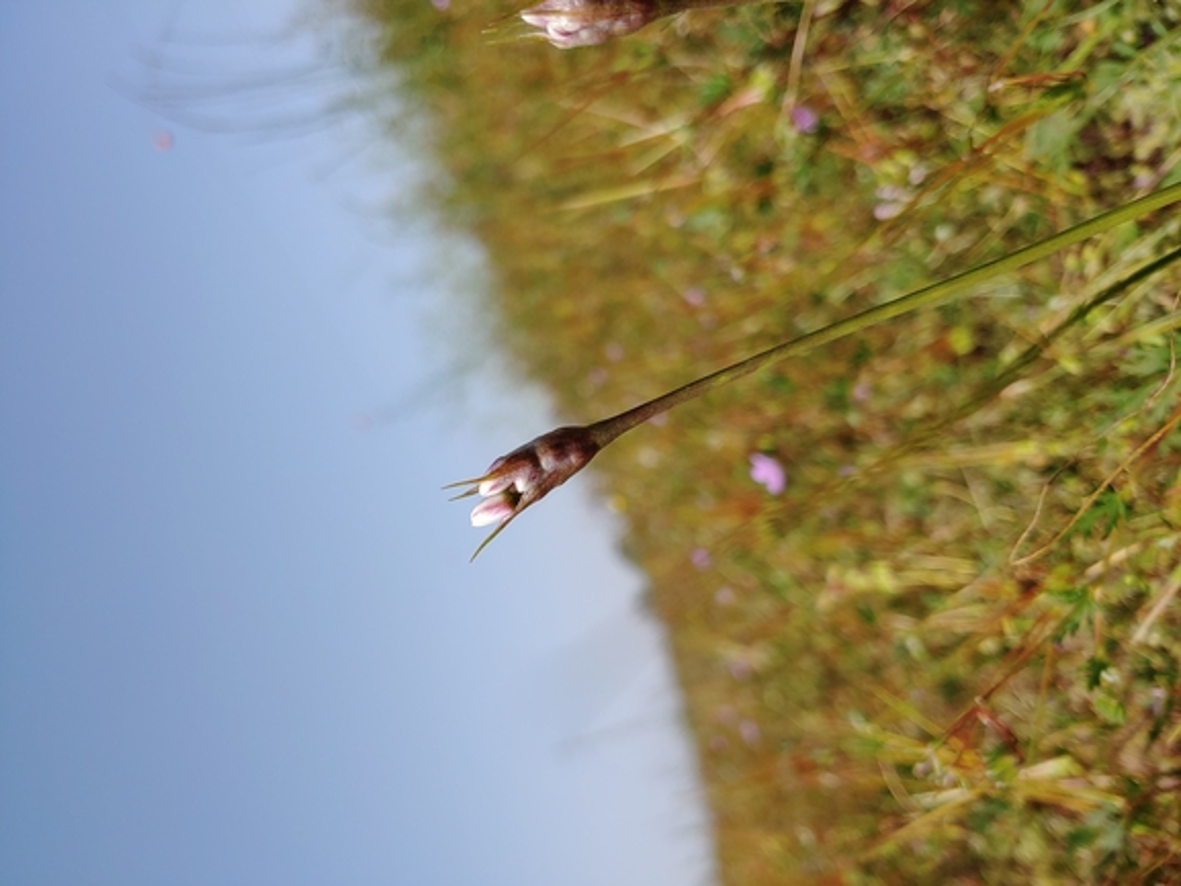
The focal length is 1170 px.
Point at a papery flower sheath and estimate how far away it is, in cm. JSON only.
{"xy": [527, 475], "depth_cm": 14.2}
